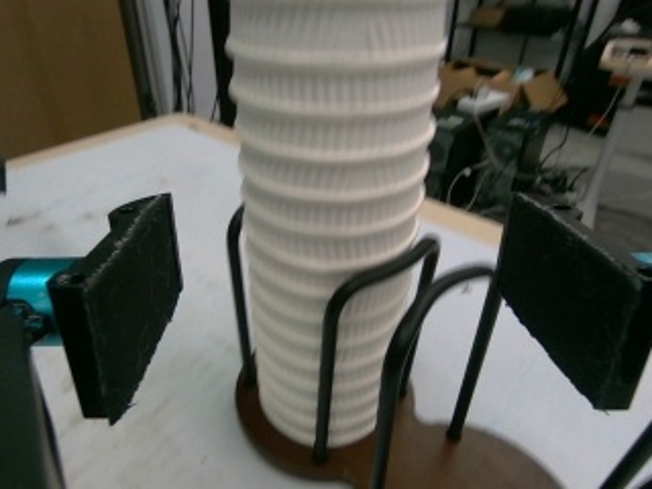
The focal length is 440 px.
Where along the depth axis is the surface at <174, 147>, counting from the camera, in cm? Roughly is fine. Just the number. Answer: 60
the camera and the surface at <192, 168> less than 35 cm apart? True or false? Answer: false
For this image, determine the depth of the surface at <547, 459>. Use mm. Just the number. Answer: 247
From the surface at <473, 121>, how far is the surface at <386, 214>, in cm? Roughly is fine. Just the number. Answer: 156
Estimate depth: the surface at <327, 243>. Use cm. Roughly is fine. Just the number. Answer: 17
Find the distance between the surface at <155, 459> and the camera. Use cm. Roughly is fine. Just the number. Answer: 24
